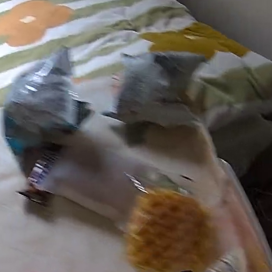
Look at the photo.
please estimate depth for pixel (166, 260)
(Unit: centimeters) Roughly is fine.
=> 24
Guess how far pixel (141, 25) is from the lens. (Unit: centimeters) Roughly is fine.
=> 85
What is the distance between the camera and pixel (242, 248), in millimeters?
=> 271
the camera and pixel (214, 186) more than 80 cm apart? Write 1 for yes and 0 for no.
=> 0
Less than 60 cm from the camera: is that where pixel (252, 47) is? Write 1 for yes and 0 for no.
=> 0
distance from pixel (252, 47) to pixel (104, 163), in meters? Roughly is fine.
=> 0.77
